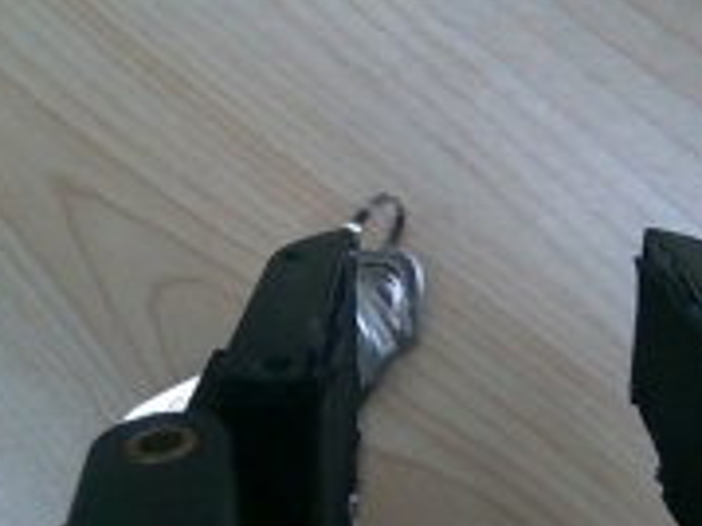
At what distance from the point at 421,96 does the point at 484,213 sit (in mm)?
26

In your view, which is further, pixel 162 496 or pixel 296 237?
pixel 296 237

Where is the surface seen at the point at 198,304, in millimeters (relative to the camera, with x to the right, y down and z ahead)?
(-29, 8, 168)

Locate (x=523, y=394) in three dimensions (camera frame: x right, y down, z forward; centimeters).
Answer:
(3.2, 2.4, 15.3)

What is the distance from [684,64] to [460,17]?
4.4cm

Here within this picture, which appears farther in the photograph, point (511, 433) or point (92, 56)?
point (92, 56)

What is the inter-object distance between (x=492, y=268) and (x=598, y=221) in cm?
2.2

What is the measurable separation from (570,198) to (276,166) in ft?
0.188

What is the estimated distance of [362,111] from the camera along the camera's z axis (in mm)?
167

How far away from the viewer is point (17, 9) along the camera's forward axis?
0.185 metres

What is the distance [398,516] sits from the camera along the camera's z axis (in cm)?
15.5

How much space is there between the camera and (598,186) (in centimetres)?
15.6

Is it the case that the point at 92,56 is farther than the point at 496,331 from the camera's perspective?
Yes

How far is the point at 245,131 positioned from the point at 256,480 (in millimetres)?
106

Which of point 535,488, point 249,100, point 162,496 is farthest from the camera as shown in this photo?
point 249,100

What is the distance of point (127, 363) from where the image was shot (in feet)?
0.553

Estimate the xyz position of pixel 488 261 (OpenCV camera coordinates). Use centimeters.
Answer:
(2.6, 0.0, 15.8)

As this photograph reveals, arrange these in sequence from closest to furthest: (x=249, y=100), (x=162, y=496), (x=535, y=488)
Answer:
(x=162, y=496) → (x=535, y=488) → (x=249, y=100)

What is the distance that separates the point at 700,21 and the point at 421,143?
0.191 feet

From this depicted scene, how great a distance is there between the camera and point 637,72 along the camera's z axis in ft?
0.519

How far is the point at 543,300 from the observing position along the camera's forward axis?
6.11 inches

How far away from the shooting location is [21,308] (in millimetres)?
174

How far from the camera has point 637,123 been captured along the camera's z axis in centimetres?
15.7
